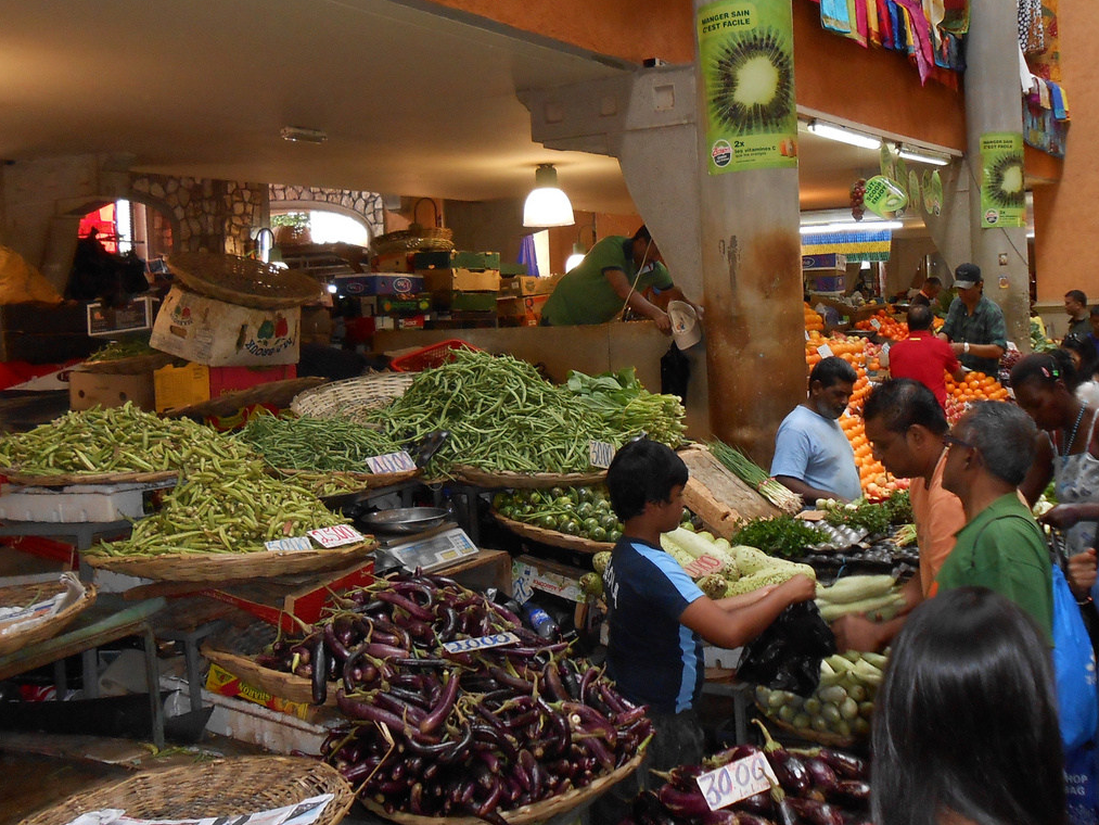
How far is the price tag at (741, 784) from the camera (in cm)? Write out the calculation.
Opposite edges: (702, 794), (770, 766)
True span ≈ 21.1 cm
Span in pixels = √((770 − 702)² + (794 − 766)²) = 74 px
Focal length ≈ 1010 px
Distance from the camera = focal length × true span ÷ span in pixels = 1010 × 21.1 ÷ 74 = 288.0 cm
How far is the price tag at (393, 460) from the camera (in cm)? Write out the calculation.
Opposite edges: (367, 465), (413, 460)
True span ≈ 21.6 cm
Span in pixels = √((413 − 367)² + (465 − 460)²) = 46 px
Distance from the camera = focal length × true span ÷ span in pixels = 1010 × 21.6 ÷ 46 = 474.3 cm
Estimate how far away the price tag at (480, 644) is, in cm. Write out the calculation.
Opposite edges: (443, 650), (518, 636)
True span ≈ 24.0 cm
Span in pixels = √((518 − 443)² + (650 − 636)²) = 76 px
Distance from the camera = focal length × true span ÷ span in pixels = 1010 × 24.0 ÷ 76 = 318.9 cm
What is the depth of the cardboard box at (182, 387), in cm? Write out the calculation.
Opposite edges: (154, 387), (210, 387)
True span ≈ 35.3 cm
Span in pixels = 210 − 154 = 56 px
Distance from the camera = focal length × true span ÷ span in pixels = 1010 × 35.3 ÷ 56 = 636.7 cm
